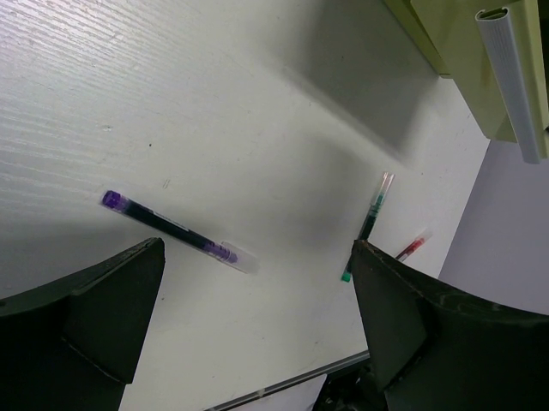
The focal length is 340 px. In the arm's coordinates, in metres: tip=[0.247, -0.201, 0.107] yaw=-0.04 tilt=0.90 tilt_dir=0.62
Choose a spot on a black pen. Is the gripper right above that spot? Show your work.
Black pen: pixel (175, 233)
Going straight down, the gripper lands at: (156, 196)
Gap right in the picture ≈ 0.010 m
Gap up in the picture ≈ -0.030 m
Picture right, in the arm's axes = (cos(yaw), sin(yaw)) = (cos(-0.04), sin(-0.04)) = (0.999, -0.040)
Picture up, in the arm's axes = (-sin(yaw), cos(yaw)) = (0.040, 0.999)
Move = gap right × picture right + gap up × picture up = 0.010 × (0.999, -0.040) + (-0.030) × (0.040, 0.999) = (0.009, -0.030) m
Goal = tip + move = (0.247, -0.201) + (0.009, -0.030) = (0.256, -0.231) m
Distance to move = √(0.009² + (-0.030)²) = 0.031 m
Lined up (within 0.02 m)? 0.031 ≥ 0.02, so no
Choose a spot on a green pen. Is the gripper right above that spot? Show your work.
Green pen: pixel (367, 227)
Going straight down, the gripper lands at: (156, 196)
Gap right in the picture ≈ 0.255 m
Gap up in the picture ≈ -0.102 m
Picture right, in the arm's axes = (cos(yaw), sin(yaw)) = (cos(-0.04), sin(-0.04)) = (0.999, -0.040)
Picture up, in the arm's axes = (-sin(yaw), cos(yaw)) = (0.040, 0.999)
Move = gap right × picture right + gap up × picture up = 0.255 × (0.999, -0.040) + (-0.102) × (0.040, 0.999) = (0.251, -0.112) m
Goal = tip + move = (0.247, -0.201) + (0.251, -0.112) = (0.498, -0.313) m
Distance to move = √(0.251² + (-0.112)²) = 0.275 m
Lined up (within 0.02 m)? 0.275 ≥ 0.02, so no
